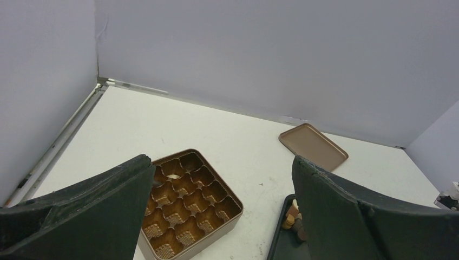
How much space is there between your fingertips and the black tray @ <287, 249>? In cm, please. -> Roughly 40.7 centimetres.
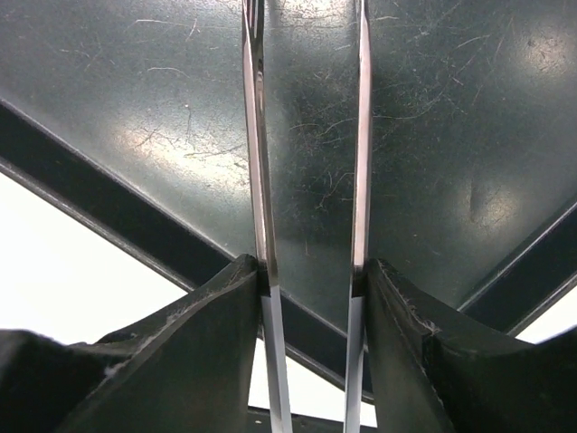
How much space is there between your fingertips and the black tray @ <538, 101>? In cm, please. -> Roughly 12.7 centimetres.
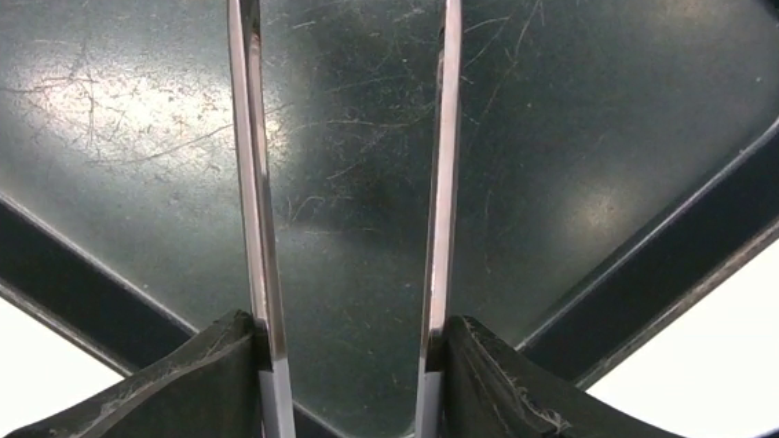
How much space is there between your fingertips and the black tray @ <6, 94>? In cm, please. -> Roughly 14.0 centimetres.
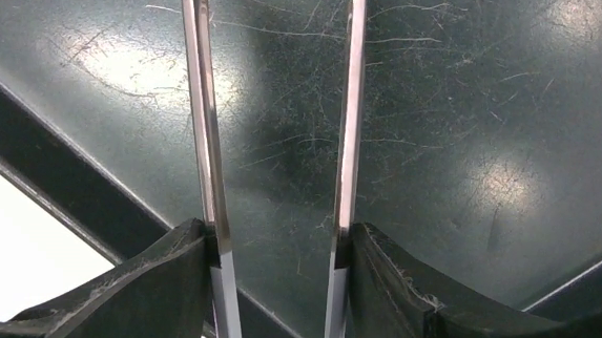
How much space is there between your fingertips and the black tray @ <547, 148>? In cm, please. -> Roughly 11.7 centimetres.
